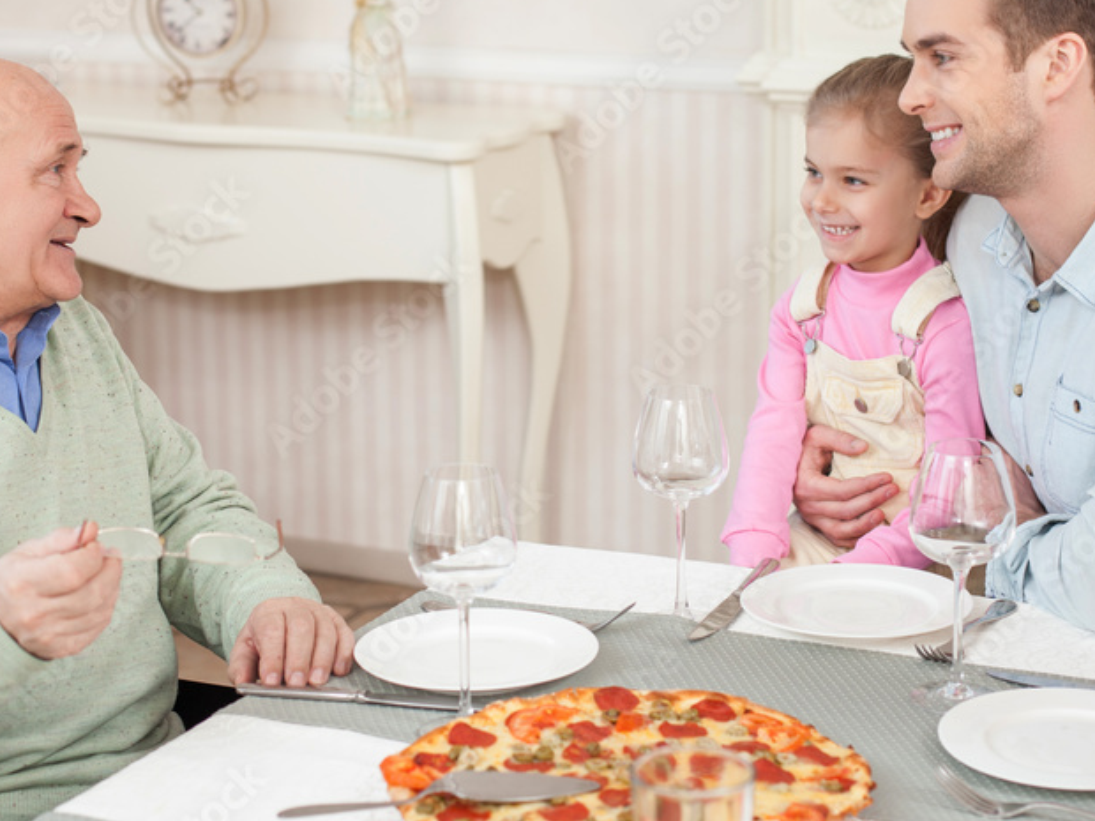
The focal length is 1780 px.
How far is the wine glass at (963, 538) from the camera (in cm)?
135.7
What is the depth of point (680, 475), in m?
1.54
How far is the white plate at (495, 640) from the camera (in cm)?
149.0
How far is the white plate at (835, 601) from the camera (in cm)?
158.4
